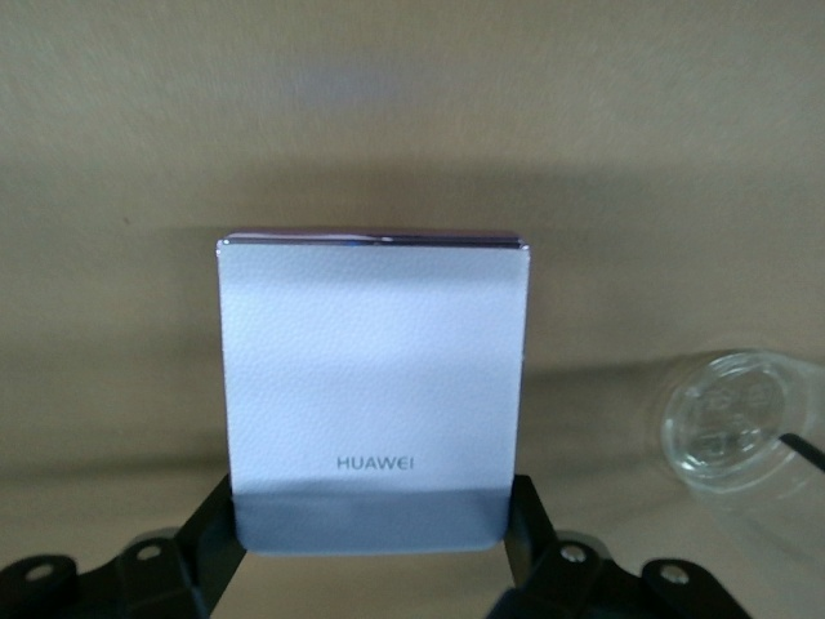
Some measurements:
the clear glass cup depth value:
0.206 meters
